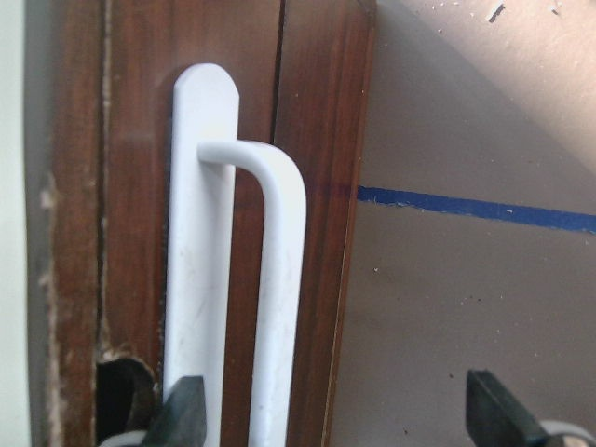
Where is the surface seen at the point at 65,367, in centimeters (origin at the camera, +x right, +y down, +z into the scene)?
(-5.5, 3.3, 10.1)

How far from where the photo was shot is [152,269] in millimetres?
122

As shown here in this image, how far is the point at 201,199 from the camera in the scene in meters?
0.129

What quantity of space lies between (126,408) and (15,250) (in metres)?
0.058

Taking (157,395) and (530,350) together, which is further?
(530,350)

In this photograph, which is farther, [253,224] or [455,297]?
[455,297]

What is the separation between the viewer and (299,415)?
0.248 m

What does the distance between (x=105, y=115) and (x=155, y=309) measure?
56 mm

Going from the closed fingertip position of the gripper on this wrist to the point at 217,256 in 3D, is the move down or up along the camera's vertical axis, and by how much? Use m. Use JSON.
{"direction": "up", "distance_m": 0.048}

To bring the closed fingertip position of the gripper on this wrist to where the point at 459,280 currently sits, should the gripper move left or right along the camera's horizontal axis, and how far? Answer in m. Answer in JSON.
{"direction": "right", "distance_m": 0.083}

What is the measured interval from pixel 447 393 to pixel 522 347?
0.054 m

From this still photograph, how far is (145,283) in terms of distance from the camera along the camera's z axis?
12.0 cm

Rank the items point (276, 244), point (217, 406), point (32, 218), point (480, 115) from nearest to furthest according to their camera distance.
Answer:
point (32, 218), point (276, 244), point (217, 406), point (480, 115)

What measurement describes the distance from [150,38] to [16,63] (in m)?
0.033

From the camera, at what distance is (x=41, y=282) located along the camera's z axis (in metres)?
0.095

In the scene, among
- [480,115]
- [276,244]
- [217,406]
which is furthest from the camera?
[480,115]

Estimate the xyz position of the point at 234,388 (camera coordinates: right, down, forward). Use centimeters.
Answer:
(-2.6, 6.5, 17.2)

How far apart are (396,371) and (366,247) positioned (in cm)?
8.2

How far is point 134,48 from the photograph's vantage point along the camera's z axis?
4.15 inches

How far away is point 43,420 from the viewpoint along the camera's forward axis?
101mm

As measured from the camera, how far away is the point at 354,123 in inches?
9.98

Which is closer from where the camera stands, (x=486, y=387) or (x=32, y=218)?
(x=32, y=218)

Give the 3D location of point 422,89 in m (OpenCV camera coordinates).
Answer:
(0.073, -0.080, 0.255)

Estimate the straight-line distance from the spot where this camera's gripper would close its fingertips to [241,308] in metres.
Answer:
0.043

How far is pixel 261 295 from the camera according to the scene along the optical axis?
0.405ft

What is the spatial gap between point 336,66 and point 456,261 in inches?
5.18

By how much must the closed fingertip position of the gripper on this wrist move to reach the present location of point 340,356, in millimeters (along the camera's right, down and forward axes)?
(16, 32, 136)
